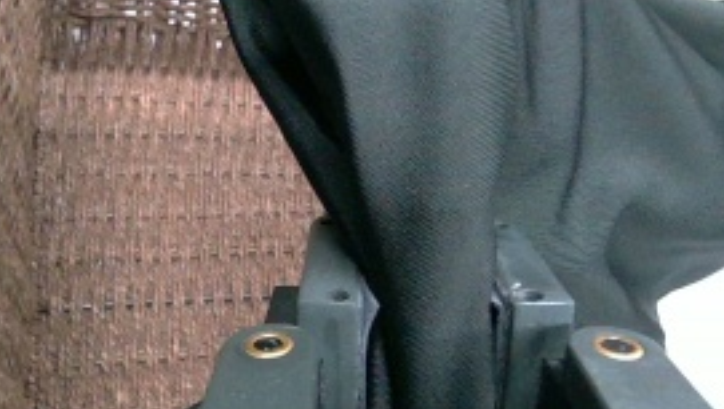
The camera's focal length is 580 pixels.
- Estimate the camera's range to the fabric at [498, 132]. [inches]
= 3.5
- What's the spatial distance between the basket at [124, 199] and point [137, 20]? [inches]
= 4.8
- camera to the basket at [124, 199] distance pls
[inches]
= 13.0
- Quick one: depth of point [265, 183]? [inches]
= 14.3
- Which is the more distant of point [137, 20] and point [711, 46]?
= point [137, 20]
